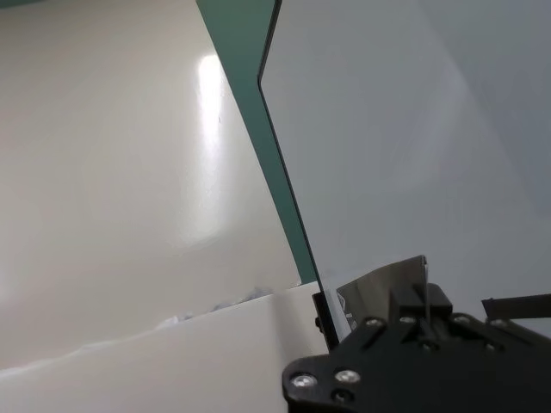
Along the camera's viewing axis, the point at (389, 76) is 0.47 m out.
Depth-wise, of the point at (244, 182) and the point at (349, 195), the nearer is the point at (349, 195).
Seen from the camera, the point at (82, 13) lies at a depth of 1.53 m.
